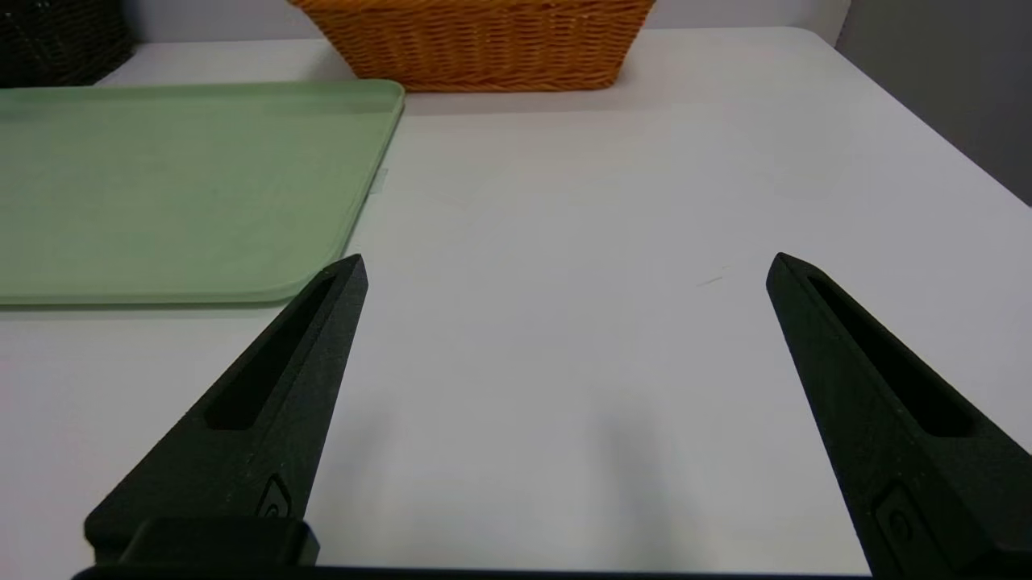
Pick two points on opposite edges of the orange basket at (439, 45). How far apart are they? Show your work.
Real size ~ 23.5 cm
Edges: (333, 45), (630, 45)
Apparent size = 630 - 333 = 297 px
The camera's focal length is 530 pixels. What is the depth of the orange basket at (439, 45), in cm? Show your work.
Depth = focal length * real size / apparent size = 530 * 23.5 / 297 = 41.9 cm
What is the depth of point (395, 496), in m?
0.191
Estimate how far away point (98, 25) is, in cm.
48.8
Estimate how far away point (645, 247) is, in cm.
29.0
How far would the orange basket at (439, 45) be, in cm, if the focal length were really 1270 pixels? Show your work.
Depth = focal length * real size / apparent size = 1270 * 23.5 / 297 = 100.5 cm
